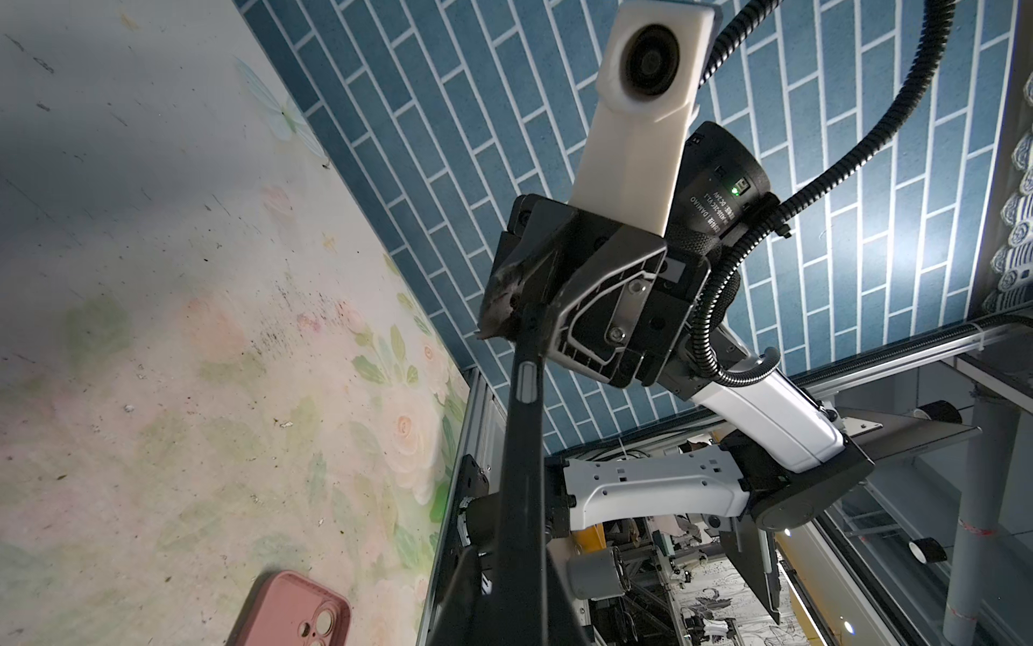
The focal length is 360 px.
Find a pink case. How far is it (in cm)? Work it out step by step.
Position in the image: (291, 609)
Endpoints: (242, 607), (349, 607)
Size in the image = 349 - 242 = 107 px
True size: about 7.7 cm
Distance from the camera = focal length * true size / size in the image = 360 * 7.7 / 107 = 25.9 cm
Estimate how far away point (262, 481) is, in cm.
26.1
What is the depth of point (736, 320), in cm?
65.0
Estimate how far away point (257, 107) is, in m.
0.397
